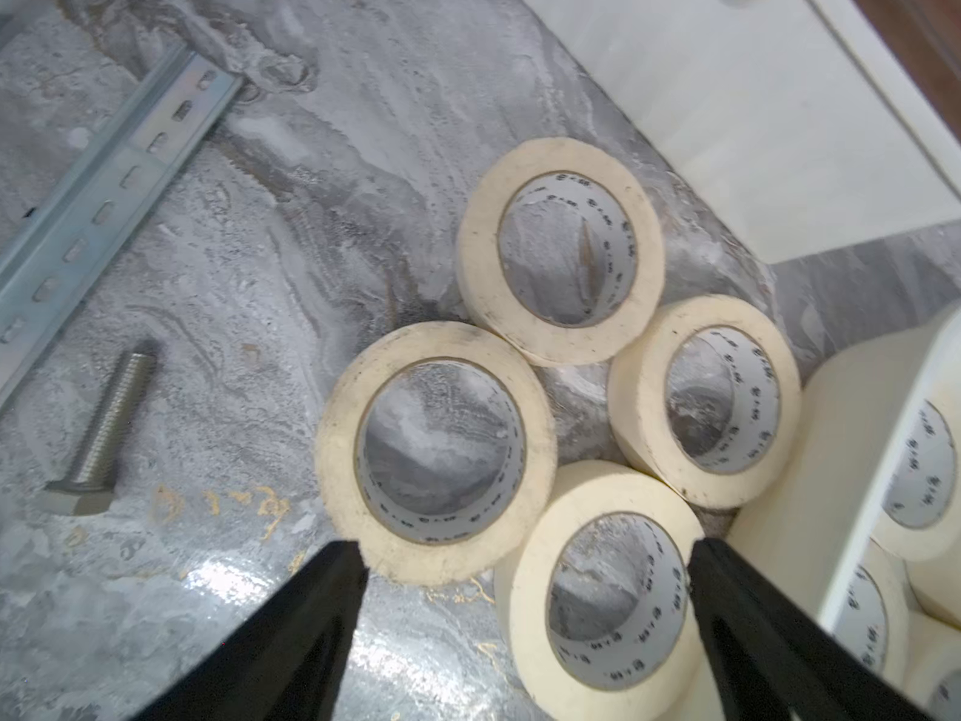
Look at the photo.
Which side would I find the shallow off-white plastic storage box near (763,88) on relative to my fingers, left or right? Right!
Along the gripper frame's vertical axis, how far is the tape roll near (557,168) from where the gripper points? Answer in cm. Move 6.4 centimetres up.
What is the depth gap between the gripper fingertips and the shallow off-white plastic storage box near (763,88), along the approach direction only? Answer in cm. Roughly 16.0 centimetres ahead of the tips.
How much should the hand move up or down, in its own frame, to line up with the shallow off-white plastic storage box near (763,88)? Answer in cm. The gripper should go 9.9 centimetres up.
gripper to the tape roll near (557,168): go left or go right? That's right.
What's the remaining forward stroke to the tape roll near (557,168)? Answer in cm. About 17.2 centimetres, forward only.
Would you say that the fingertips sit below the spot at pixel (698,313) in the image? Yes.
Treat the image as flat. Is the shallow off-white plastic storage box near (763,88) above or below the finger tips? The shallow off-white plastic storage box near (763,88) appears above the finger tips in the image.
